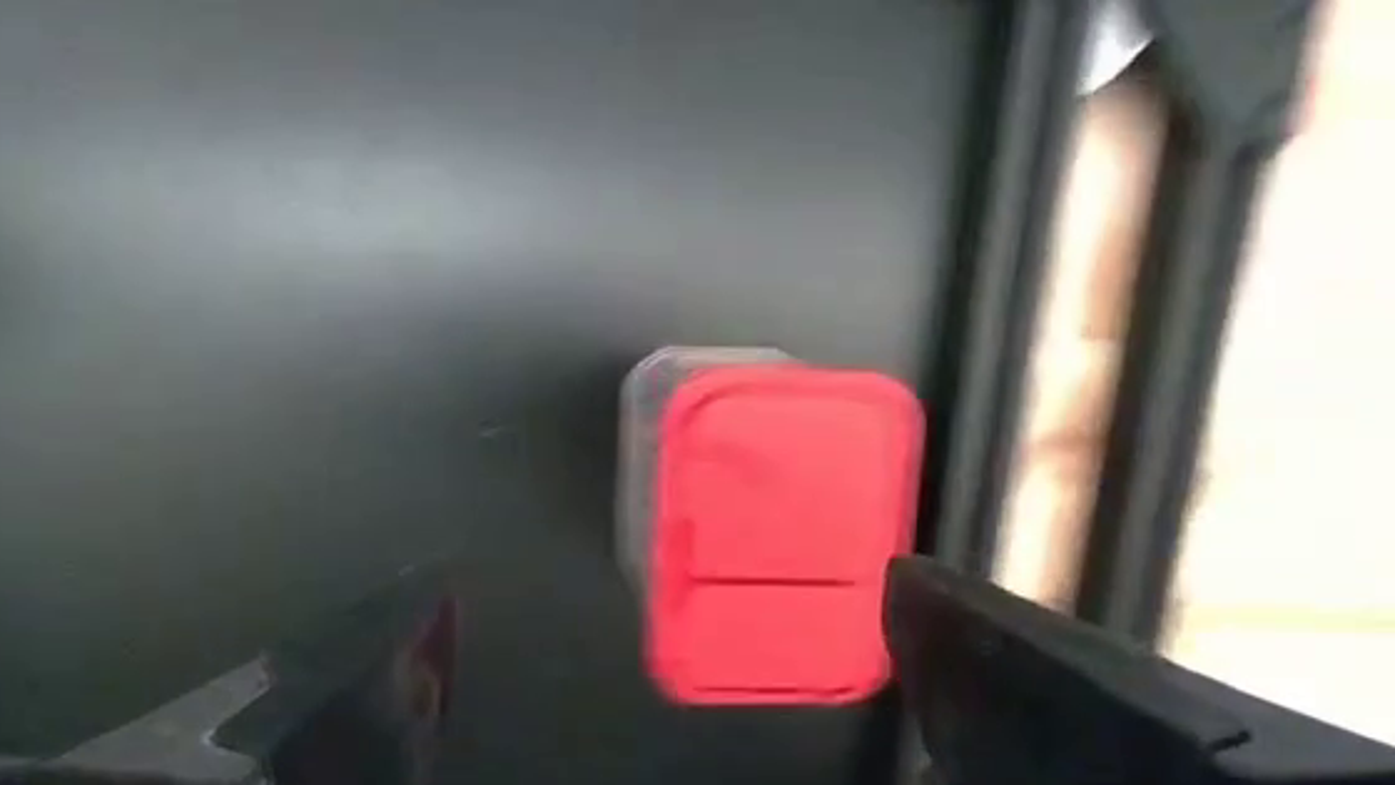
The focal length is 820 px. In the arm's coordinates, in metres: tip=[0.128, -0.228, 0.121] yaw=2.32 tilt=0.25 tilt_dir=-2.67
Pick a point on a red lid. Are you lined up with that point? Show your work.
Red lid: at (738, 559)
Where the gripper would land: (613, 469)
Gap right in the picture: about 0.016 m
Gap up in the picture: about -0.005 m
Picture right, in the arm's axes = (cos(yaw), sin(yaw)) = (cos(2.32), sin(2.32)) = (-0.681, 0.732)
Picture up, in the arm's axes = (-sin(yaw), cos(yaw)) = (-0.732, -0.681)
Move = gap right * picture right + gap up * picture up = 0.016 * (-0.681, 0.732) + (-0.005) * (-0.732, -0.681) = (-0.007, 0.015) m
New position = tip + move = (0.128, -0.228) + (-0.007, 0.015) = (0.121, -0.213) m
Length of the move = sqrt((-0.007)^2 + 0.015^2) = 0.017 m
Lined up (within 0.02 m)? 0.017 < 0.02, so yes
